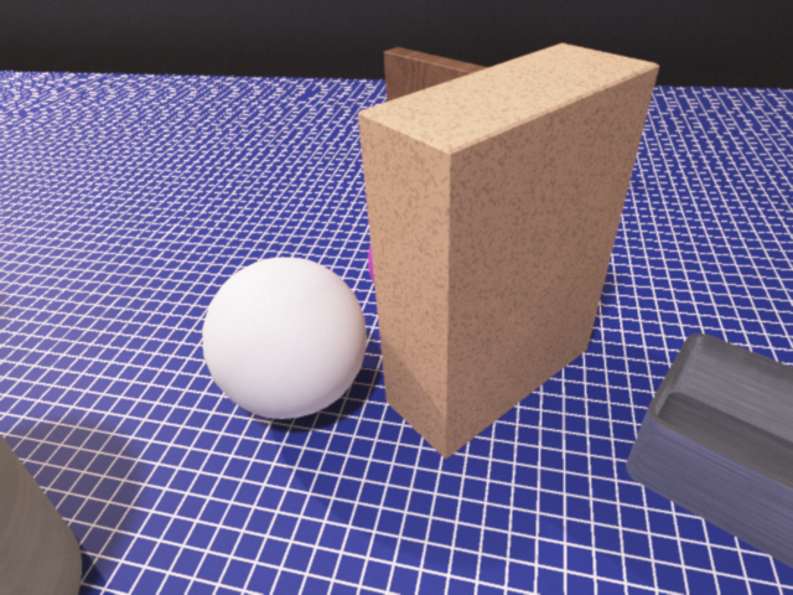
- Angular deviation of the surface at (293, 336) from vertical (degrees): 40
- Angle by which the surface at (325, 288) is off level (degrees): 37
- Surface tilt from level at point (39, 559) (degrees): 87
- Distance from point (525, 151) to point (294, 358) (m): 0.105
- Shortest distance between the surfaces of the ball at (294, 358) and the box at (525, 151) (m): 0.008
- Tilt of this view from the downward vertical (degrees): 50
